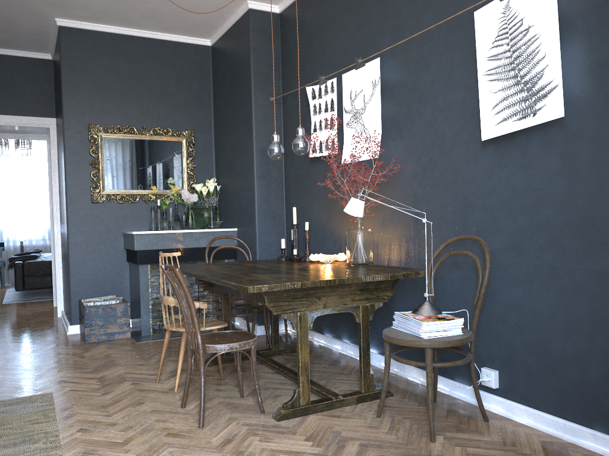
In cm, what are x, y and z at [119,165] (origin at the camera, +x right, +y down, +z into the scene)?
(-185, -71, 526)

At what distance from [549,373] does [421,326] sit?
25.0 inches

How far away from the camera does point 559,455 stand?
7.28 feet

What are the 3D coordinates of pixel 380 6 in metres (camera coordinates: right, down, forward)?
(0.51, -1.53, 3.52)

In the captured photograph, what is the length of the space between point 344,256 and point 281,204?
4.65 feet

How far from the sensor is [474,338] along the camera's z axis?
2610mm

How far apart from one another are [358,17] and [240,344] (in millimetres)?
2454

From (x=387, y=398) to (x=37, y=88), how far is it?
5242mm

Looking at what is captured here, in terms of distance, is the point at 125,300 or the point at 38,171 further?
the point at 38,171

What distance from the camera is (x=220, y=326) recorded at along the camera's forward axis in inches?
132

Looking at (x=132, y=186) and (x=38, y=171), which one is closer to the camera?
(x=132, y=186)

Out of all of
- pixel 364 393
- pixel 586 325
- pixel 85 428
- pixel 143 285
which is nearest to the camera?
pixel 586 325

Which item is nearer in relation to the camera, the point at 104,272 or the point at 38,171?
the point at 104,272

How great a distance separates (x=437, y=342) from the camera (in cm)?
241

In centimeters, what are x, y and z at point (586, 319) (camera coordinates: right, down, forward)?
(123, 36, 230)

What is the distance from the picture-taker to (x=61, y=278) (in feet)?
19.8

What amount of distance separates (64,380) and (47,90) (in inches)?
151

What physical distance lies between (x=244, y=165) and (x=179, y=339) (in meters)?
1.70

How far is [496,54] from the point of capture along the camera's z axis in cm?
256

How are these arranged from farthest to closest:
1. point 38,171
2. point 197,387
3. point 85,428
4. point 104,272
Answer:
point 38,171
point 104,272
point 197,387
point 85,428

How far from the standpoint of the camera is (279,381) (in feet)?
11.0

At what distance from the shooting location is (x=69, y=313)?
5.23 meters

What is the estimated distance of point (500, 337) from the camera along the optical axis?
8.94 feet
